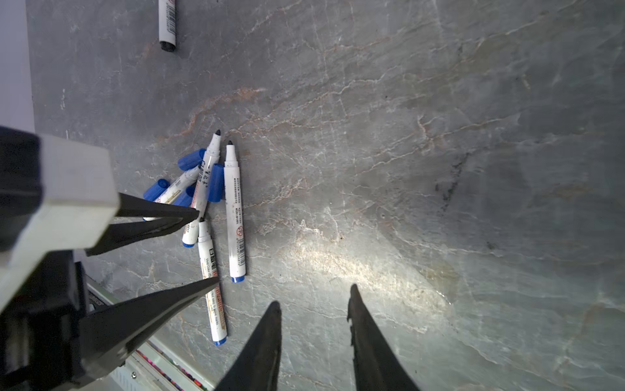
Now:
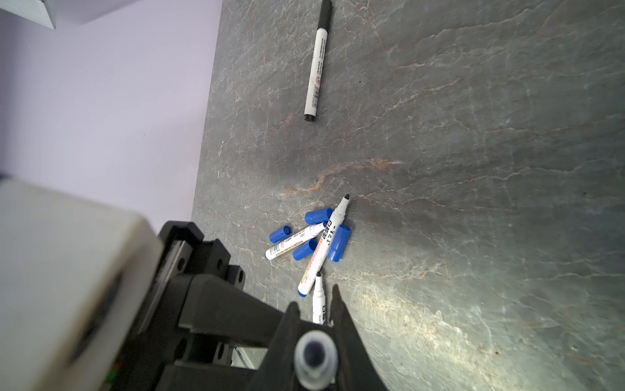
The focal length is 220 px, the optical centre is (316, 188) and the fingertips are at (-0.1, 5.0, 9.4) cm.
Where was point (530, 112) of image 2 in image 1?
[353, 29]
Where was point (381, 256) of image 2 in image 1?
[256, 186]
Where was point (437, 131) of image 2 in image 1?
[290, 53]
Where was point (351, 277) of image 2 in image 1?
[233, 214]
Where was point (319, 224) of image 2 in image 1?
[195, 167]
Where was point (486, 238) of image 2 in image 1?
[330, 147]
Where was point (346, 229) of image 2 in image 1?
[221, 167]
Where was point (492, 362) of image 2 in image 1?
[338, 246]
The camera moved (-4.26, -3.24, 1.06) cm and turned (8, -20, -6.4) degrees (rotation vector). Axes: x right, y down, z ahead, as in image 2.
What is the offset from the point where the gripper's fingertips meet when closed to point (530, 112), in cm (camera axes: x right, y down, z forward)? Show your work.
Match in image 1: (353, 29)
Lens distortion: small
Corrected for the turn = (353, 29) rotated by (-8, 20, 6.4) degrees = (451, 63)
Disparity in x = 451 - 530 = -79 px
Pixels from centre = 451 - 316 = 135 px
Depth = (focal length * move right - pixels from centre * move ahead) / disparity = (220 * (-4.26) - 135 * 1.06) / (-79) = (-937.2 - 143.1) / (-79) = -1080.3 / (-79) = 13.7 cm
Right of the camera ~ 13.4 cm
Down from the camera ~ -4.4 cm
Offset = (right, down, depth) - fingertips = (13.4, -4.4, 13.7) - (-0.1, 5.0, 9.4) = (13.5, -9.4, 4.3) cm
Between the fingers? no
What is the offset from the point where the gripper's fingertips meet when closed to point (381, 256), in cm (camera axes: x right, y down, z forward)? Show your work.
Match in image 1: (256, 186)
Lens distortion: small
Corrected for the turn = (256, 186) rotated by (-8, 20, 6.4) degrees = (333, 214)
Disparity in x = 333 - 381 = -48 px
Pixels from centre = 333 - 316 = 17 px
Depth = (focal length * move right - pixels from centre * move ahead) / disparity = (220 * (-4.26) - 17 * 1.06) / (-48) = (-937.2 - 18.02) / (-48) = -955.22 / (-48) = 19.9 cm
Right of the camera ~ 5.9 cm
Down from the camera ~ 5.8 cm
Offset = (right, down, depth) - fingertips = (5.9, 5.8, 19.9) - (-0.1, 5.0, 9.4) = (6.0, 0.8, 10.5) cm
Between the fingers? no
